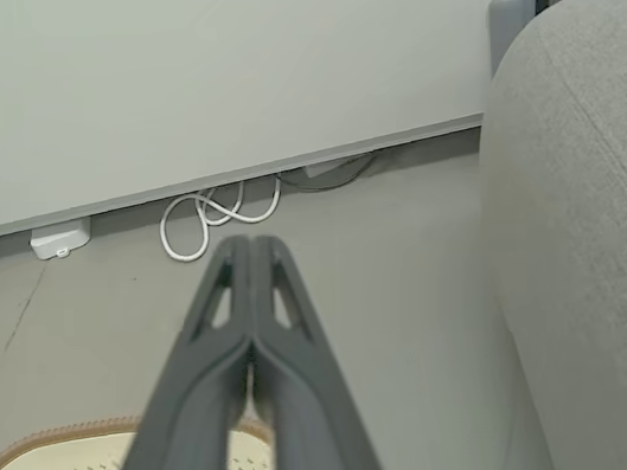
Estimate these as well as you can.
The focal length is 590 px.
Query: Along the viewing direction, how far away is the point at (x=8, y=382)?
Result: About 73.7 cm from the camera.
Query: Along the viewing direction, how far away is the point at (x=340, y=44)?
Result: About 72.5 cm from the camera.
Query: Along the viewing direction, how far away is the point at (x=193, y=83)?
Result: About 74.4 cm from the camera.
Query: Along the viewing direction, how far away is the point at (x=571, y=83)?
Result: About 37.0 cm from the camera.
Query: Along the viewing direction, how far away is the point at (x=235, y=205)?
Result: About 90.5 cm from the camera.
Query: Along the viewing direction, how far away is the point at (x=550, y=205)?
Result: About 35.2 cm from the camera.
